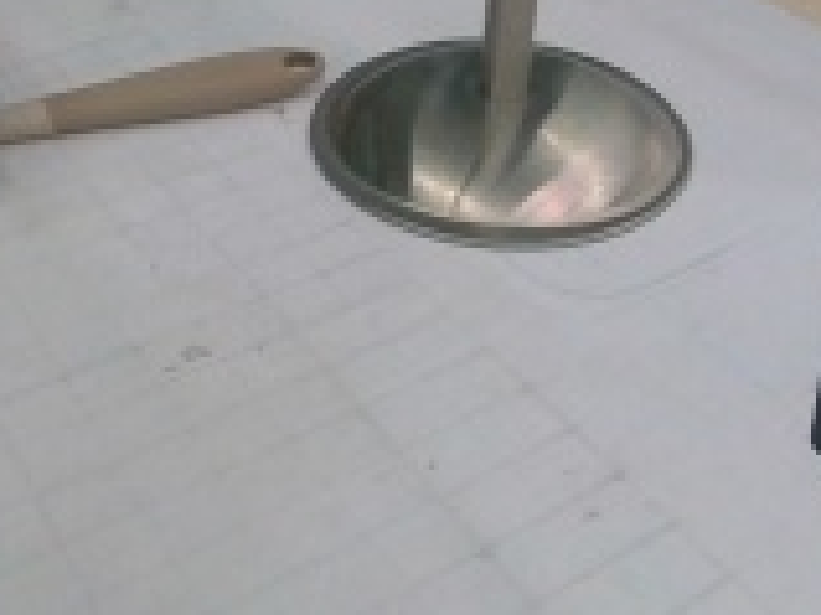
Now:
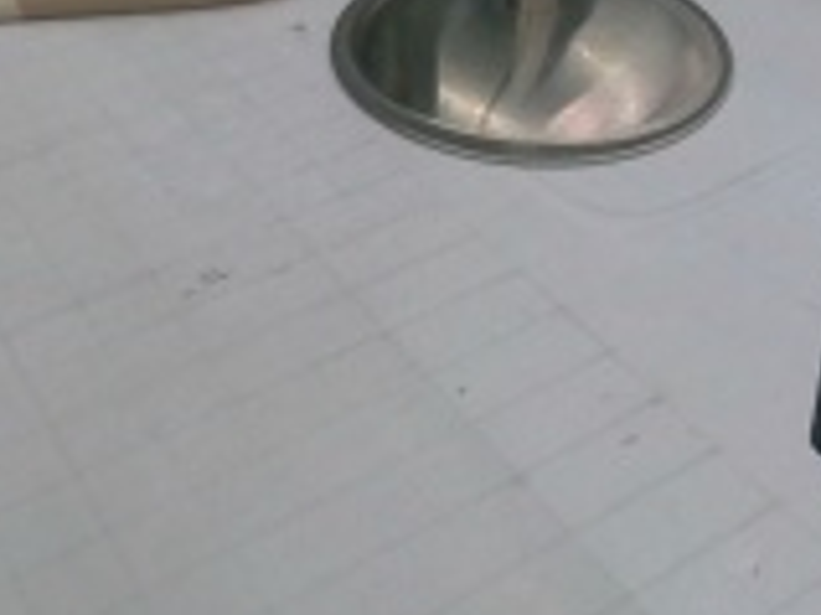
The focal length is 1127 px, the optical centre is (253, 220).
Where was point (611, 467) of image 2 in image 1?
[574, 541]
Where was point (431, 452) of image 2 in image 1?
[402, 524]
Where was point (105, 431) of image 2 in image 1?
[89, 501]
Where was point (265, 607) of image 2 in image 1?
out of view
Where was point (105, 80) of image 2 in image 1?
[93, 158]
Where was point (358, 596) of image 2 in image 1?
out of view
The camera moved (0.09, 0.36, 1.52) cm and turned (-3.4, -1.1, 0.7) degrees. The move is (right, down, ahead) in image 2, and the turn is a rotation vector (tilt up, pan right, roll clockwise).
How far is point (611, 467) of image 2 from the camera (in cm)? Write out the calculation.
Match in image 1: (574, 541)
Lens distortion: small
With the camera's turn undone = (574, 541) rotated by (3.4, 1.1, -0.7) degrees = (596, 467)
Parallax in x = 596 - 611 = -15 px
Pixels from centre = 596 - 253 = 343 px
Depth = (focal length * move right - pixels from centre * move ahead) / parallax = (1127 * 0.09 - 343 * 1.52) / (-15) = (101.43 - 521.36) / (-15) = -419.93 / (-15) = 28.0 cm
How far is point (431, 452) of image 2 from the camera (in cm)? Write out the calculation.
Match in image 1: (402, 524)
Lens distortion: small
With the camera's turn undone = (402, 524) rotated by (3.4, 1.1, -0.7) degrees = (425, 452)
Parallax in x = 425 - 431 = -6 px, too small to triangulate
Depth: about 28.5 cm
